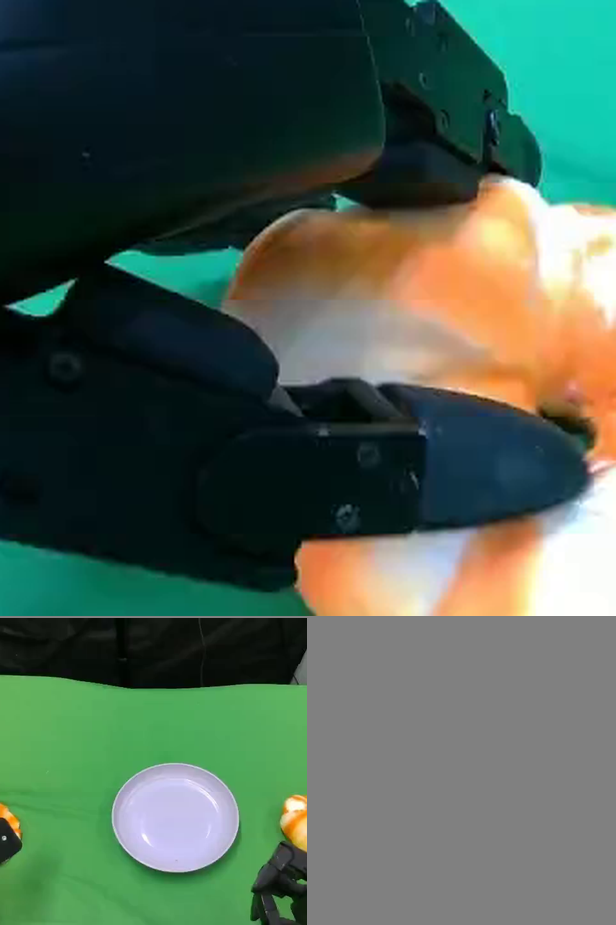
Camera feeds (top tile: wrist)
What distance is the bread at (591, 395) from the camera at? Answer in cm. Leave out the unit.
11.8
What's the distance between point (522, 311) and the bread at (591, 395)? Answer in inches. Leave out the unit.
0.8
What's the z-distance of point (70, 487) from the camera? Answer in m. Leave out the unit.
0.078
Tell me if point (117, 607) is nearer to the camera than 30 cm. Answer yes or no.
Yes
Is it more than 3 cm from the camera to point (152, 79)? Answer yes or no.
Yes
